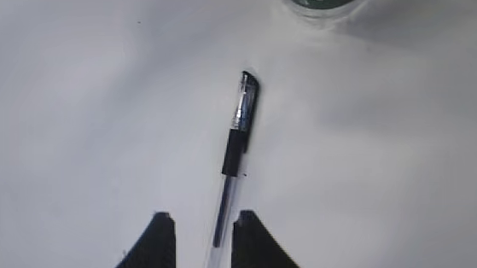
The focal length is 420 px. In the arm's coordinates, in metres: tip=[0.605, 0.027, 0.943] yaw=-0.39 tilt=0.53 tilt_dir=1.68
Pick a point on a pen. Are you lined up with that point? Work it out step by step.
Pen: at (242, 121)
Where the gripper would land: (262, 182)
Offset right in the image ≈ -0.012 m
Offset up in the image ≈ 0.039 m
Image right, in the arm's axes = (cos(yaw), sin(yaw)) = (cos(-0.39), sin(-0.39)) = (0.925, -0.380)
Image up, in the arm's axes = (-sin(yaw), cos(yaw)) = (0.380, 0.925)
Move = offset right · image right + offset up · image up = -0.012 · (0.925, -0.380) + 0.039 · (0.380, 0.925) = (0.004, 0.041) m
New position = tip + move = (0.605, 0.027) + (0.004, 0.041) = (0.609, 0.068) m
Length of the move = √(0.004² + 0.041²) = 0.041 m
Lined up (within 0.02 m)? 0.041 ≥ 0.02, so no
